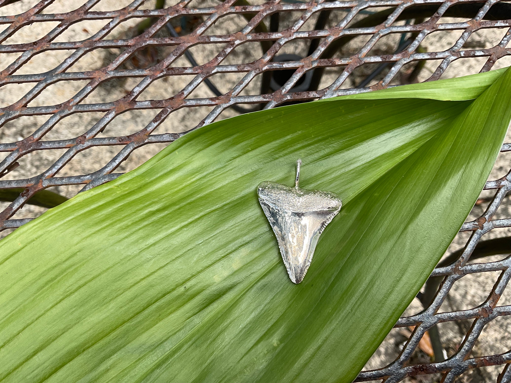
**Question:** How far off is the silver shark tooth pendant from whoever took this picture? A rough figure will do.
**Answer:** 198 mm

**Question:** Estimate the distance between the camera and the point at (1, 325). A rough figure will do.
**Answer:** 171 mm

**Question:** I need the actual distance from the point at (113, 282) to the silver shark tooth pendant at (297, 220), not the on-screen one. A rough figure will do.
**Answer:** 81 mm

